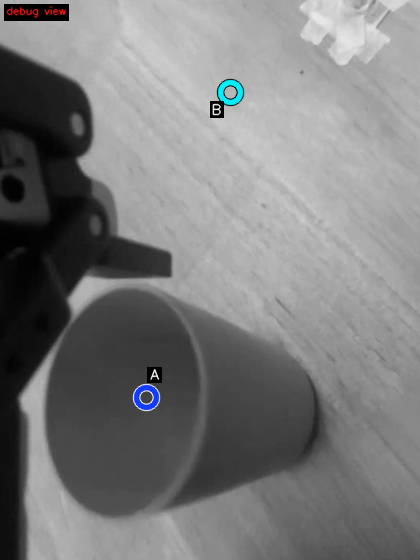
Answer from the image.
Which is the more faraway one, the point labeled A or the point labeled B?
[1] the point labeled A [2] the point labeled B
[2]
